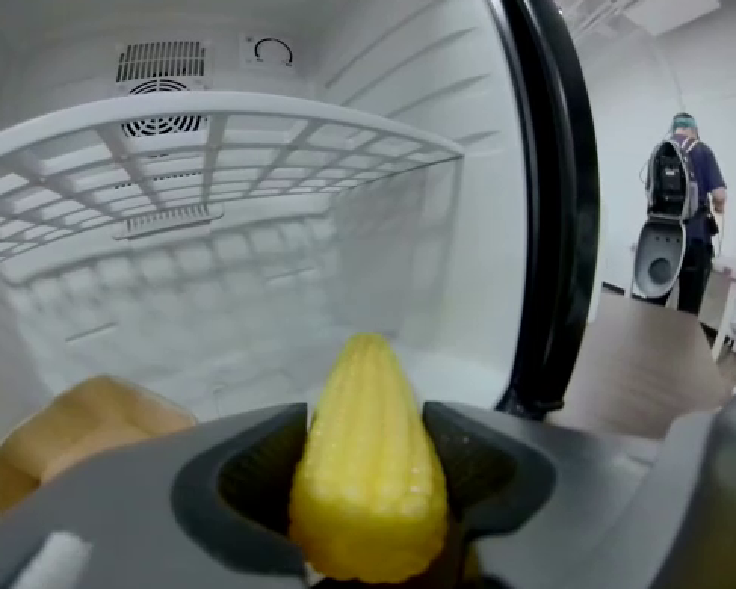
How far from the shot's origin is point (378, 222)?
0.704ft

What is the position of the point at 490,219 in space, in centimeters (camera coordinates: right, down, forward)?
(8.2, -5.0, 13.8)

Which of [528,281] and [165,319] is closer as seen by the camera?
[528,281]

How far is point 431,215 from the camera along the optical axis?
6.67 inches

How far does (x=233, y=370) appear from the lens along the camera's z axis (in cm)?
21.0

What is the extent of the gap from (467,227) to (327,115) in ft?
0.391

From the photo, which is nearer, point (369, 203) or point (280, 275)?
point (369, 203)

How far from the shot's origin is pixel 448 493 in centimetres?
8.3

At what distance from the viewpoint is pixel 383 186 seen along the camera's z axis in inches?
7.73

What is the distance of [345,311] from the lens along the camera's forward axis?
11.82 inches

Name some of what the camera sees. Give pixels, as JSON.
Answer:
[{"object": "person", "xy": [709, 191]}, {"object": "white wire shelf", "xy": [176, 177]}, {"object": "corn", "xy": [369, 462]}]

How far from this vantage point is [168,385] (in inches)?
6.75

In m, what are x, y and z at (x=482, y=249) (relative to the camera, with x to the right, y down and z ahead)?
(0.080, -0.031, 0.148)

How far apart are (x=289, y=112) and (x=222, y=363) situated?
237mm

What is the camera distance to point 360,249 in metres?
0.247

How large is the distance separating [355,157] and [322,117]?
0.066 meters

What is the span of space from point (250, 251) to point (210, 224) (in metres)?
0.048

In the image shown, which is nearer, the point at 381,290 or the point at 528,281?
the point at 528,281
